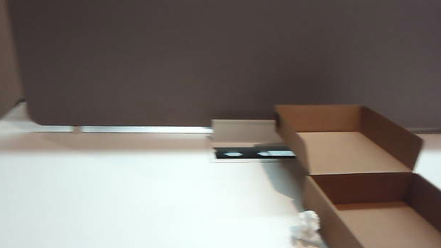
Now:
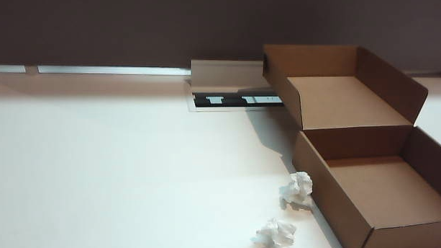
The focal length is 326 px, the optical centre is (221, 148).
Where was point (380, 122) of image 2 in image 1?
[381, 169]
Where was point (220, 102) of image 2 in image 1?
[238, 154]
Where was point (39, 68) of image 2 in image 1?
[83, 128]
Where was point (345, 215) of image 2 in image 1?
out of view
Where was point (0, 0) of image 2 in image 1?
[58, 73]
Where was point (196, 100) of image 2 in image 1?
[217, 153]
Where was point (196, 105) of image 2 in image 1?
[217, 157]
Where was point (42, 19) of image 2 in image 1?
[91, 88]
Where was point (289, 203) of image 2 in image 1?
[299, 240]
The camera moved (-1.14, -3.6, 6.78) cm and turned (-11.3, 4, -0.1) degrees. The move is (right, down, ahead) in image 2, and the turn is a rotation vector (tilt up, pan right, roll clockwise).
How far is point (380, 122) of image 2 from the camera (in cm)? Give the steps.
In image 1: (381, 169)
Lens distortion: small
With the camera's turn undone = (381, 169) rotated by (11.3, -4, 0.1) degrees = (355, 105)
Disparity in x = 355 - 380 = -25 px
Pixels from centre = 355 - 221 = 134 px
Depth = (focal length * move right - pixels from centre * move ahead) / disparity = (326 * (-1.14) - 134 * 6.78) / (-25) = (-371.64 - 908.52) / (-25) = -1280.16 / (-25) = 51.2 cm
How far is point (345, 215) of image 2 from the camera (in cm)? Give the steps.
In image 1: out of view, so can't triangulate
Depth by eye ≈ 38.0 cm
